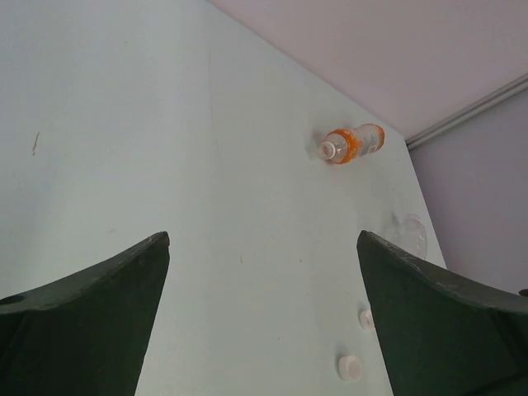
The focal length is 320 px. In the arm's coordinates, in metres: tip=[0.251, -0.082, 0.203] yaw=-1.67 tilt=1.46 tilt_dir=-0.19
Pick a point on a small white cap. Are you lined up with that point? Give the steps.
Small white cap: pixel (351, 370)
Going straight down, the gripper lands at: (121, 313)
Gap right in the image ≈ 0.317 m
Gap up in the image ≈ -0.036 m
Image right, in the arm's axes = (cos(yaw), sin(yaw)) = (cos(-1.67), sin(-1.67)) = (-0.099, -0.995)
Image up, in the arm's axes = (-sin(yaw), cos(yaw)) = (0.995, -0.099)
Move = gap right × image right + gap up × image up = 0.317 × (-0.099, -0.995) + (-0.036) × (0.995, -0.099) = (-0.067, -0.312) m
Target = tip + move = (0.251, -0.082) + (-0.067, -0.312) = (0.184, -0.394) m
Length of the move = √((-0.067)² + (-0.312)²) = 0.319 m
Lined up (within 0.02 m)? 0.319 ≥ 0.02, so no
